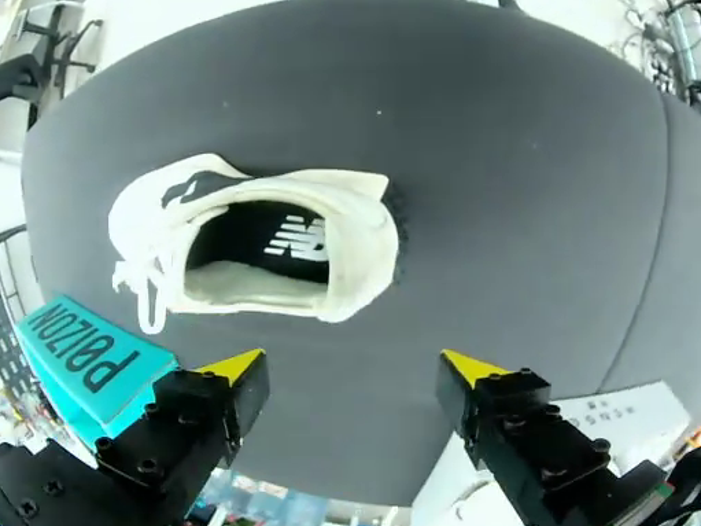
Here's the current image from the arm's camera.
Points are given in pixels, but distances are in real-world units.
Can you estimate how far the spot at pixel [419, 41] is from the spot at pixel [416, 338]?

10.0 inches

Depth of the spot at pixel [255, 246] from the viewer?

8.2 inches

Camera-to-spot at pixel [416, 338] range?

10.1 inches

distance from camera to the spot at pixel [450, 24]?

6.3 inches

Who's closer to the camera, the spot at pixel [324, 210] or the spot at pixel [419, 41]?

the spot at pixel [324, 210]

